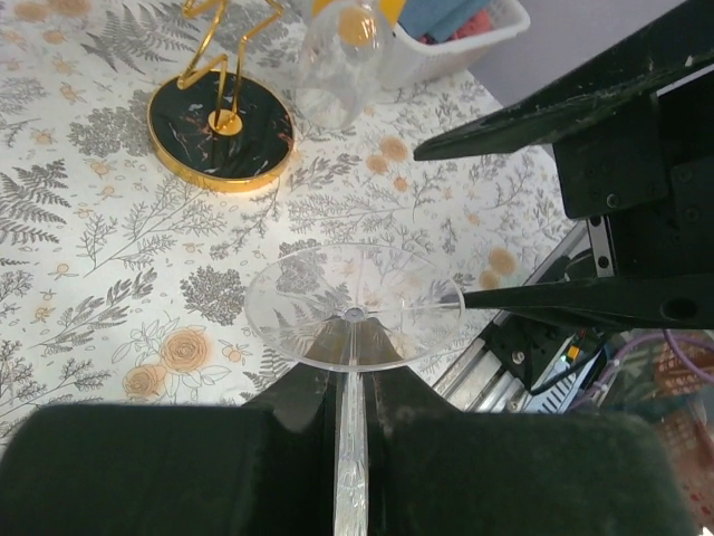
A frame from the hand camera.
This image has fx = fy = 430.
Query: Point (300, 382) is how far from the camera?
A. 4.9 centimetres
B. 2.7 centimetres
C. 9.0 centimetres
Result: C.
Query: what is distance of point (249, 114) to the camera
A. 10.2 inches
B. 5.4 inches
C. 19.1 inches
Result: C.
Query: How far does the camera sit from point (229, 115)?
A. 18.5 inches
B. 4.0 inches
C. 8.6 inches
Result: A.
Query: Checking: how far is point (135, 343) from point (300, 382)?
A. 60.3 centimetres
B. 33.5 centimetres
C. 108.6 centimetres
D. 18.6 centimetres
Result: B.
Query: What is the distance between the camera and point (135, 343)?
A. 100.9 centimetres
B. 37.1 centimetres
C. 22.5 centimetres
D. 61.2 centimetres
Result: B.
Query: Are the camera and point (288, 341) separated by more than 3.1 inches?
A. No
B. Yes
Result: B.
